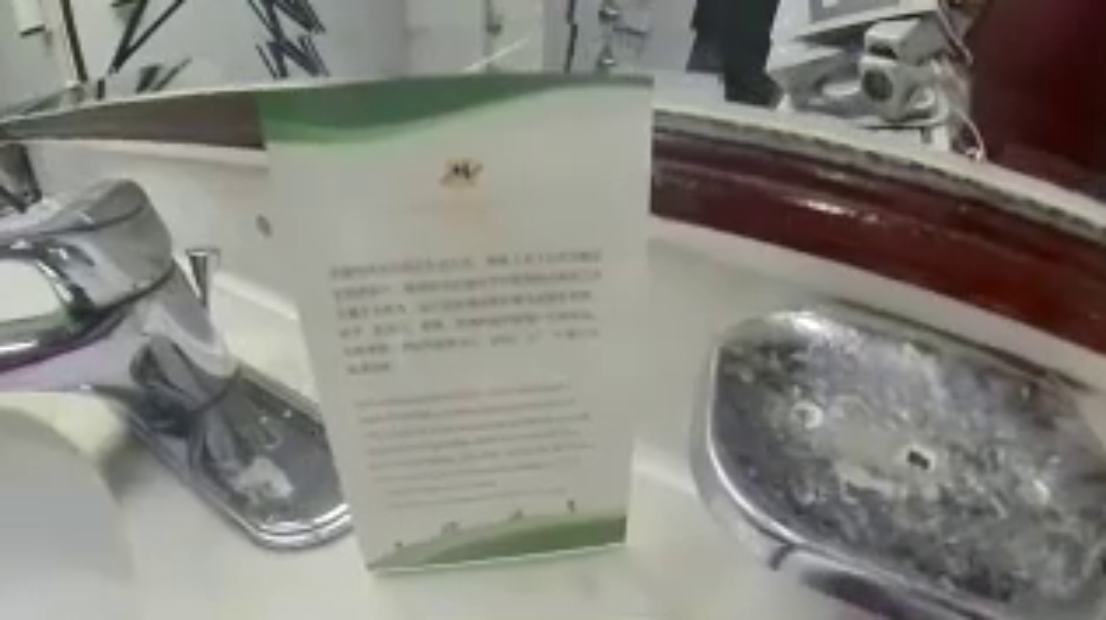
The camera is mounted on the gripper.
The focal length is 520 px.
How far is the silver soap dish from me, looking through this camera? Give it in cm. Roughly is fine. Number only.
Answer: 10
Do you know how wide the upright printed card is? Give it in cm. Roughly is fine. Number only.
Answer: 9
Let me check the distance from the silver soap dish near (918, 467) to the upright printed card near (456, 320). Give it in cm. Roughly is fine. Number only.
Answer: 12
